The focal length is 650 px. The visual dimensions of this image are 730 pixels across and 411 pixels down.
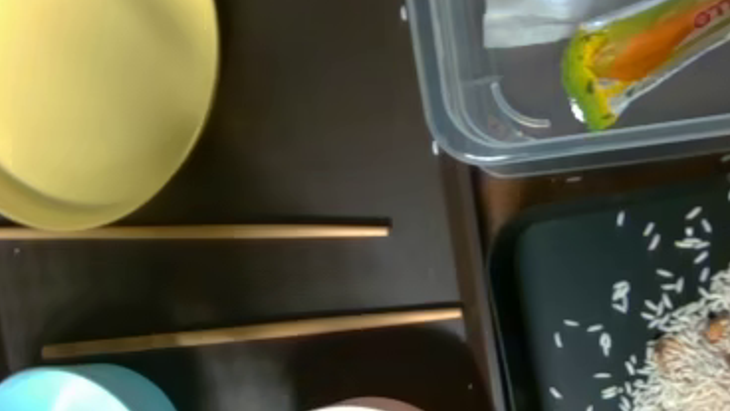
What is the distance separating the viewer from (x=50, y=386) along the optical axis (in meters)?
0.330

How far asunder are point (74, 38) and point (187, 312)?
160 mm

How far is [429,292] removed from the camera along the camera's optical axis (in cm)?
30.9

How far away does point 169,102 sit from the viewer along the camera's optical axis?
13.26 inches

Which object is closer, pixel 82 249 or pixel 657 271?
pixel 657 271

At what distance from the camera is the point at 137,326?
0.349 m

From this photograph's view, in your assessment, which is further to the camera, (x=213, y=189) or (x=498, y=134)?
(x=213, y=189)

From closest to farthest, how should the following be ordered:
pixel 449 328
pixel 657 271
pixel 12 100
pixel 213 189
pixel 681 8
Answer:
pixel 681 8, pixel 657 271, pixel 449 328, pixel 213 189, pixel 12 100

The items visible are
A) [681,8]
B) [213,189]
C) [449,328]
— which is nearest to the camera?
[681,8]

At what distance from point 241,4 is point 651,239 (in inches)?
8.84

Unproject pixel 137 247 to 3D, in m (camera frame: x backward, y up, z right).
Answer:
(-0.346, -0.023, -0.123)

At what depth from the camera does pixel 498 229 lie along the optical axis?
30.0 centimetres

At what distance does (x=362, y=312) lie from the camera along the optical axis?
1.042 ft

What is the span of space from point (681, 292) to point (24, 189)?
13.45 inches

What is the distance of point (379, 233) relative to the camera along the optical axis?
31.3cm

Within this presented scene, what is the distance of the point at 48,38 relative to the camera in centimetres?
35.3

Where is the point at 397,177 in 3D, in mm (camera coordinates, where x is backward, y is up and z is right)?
(-310, 13, 15)

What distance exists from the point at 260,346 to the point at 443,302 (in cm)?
9.8

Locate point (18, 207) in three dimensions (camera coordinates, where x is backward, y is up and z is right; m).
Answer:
(-0.350, -0.001, -0.190)

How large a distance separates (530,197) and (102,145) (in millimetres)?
226

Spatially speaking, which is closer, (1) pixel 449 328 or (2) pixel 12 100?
(1) pixel 449 328

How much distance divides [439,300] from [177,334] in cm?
14.3

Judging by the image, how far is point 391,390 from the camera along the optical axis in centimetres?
31.5
